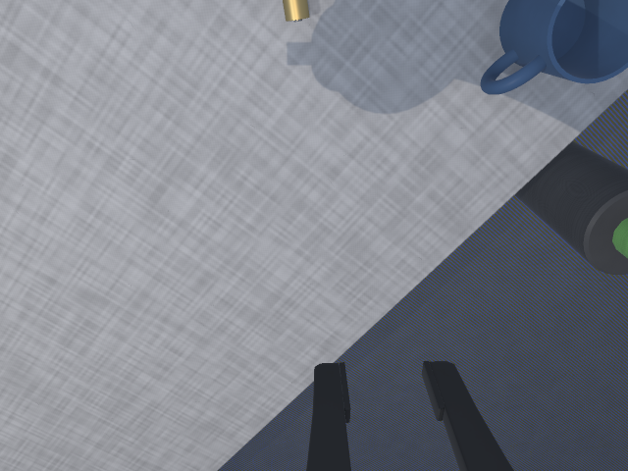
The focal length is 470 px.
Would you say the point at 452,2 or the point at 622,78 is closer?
the point at 452,2

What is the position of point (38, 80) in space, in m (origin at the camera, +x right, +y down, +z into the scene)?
(-0.220, -0.124, 0.378)

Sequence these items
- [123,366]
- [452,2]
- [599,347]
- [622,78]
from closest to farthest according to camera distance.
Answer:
[452,2] → [622,78] → [123,366] → [599,347]

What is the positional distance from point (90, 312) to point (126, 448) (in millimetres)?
198

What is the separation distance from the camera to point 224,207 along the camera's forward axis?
1.413 ft

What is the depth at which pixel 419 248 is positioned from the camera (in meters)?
0.454

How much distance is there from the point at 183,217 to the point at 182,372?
0.186 meters

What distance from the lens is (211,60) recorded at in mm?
375

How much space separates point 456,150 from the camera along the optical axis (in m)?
0.412

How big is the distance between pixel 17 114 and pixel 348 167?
0.280 meters

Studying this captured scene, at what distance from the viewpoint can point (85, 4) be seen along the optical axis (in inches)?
13.97

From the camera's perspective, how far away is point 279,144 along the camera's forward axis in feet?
1.332

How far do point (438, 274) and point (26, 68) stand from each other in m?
1.361

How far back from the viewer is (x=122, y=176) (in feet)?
1.362

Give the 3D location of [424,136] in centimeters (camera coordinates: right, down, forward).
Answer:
(9.5, -8.5, 40.6)

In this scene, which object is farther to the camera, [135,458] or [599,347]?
[599,347]

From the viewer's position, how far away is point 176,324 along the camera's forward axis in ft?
1.597
